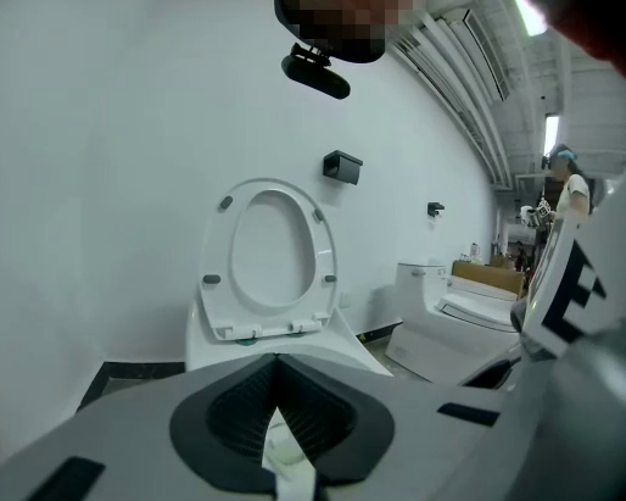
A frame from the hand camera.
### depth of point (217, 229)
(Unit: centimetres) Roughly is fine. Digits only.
37

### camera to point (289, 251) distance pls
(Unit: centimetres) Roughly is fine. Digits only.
49

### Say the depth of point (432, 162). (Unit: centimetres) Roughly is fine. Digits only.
154

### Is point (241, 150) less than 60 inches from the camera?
yep

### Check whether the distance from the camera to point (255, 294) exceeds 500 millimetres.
nope

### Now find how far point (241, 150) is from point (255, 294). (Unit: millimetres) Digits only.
609

